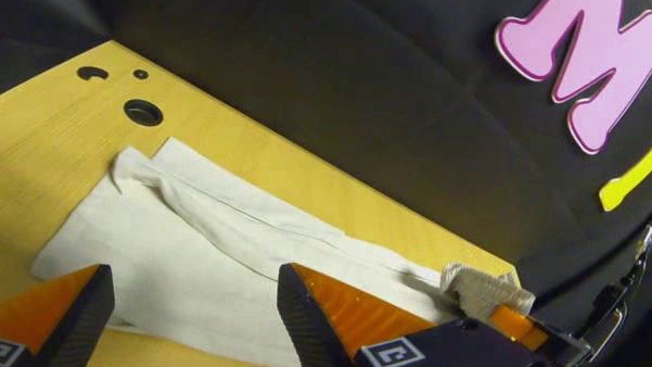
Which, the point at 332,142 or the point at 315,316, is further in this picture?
the point at 332,142

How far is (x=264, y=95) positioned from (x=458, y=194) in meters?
0.390

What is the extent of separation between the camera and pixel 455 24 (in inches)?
13.91

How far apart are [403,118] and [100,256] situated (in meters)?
0.416

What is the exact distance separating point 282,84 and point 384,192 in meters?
0.290

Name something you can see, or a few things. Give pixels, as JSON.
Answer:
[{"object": "cuffs", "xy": [481, 288]}]

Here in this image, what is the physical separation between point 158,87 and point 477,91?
1.508 feet

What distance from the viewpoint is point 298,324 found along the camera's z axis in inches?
4.94

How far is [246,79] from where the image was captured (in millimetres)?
471

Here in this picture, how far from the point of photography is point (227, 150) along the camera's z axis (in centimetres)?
45.0

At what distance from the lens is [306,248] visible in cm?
40.0

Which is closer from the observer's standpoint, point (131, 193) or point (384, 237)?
point (131, 193)

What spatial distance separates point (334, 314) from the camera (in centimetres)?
11.8

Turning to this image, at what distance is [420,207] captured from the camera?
0.644m

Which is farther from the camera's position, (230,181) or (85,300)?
(230,181)

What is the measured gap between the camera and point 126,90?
1.312 ft

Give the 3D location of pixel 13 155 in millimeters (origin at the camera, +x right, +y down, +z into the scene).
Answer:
(-281, -15, 223)

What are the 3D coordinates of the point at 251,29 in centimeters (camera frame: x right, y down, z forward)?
(-8.6, -22.1, 39.4)
